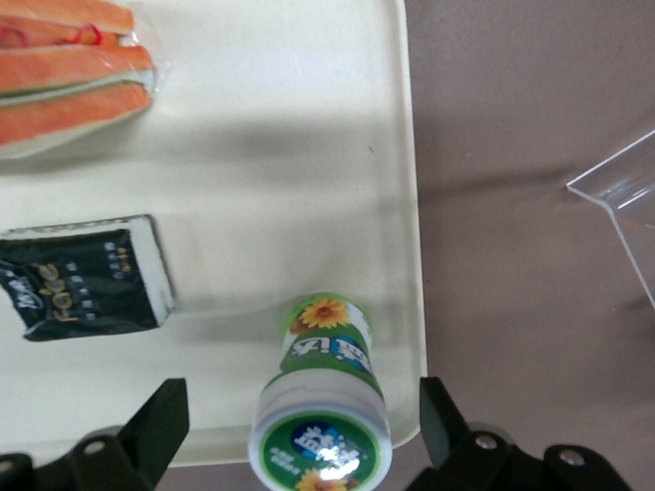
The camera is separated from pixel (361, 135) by 18 centimetres.
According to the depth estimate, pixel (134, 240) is 18 centimetres from the camera.
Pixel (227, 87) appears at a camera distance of 18 centimetres.
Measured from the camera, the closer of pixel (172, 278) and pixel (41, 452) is pixel (172, 278).
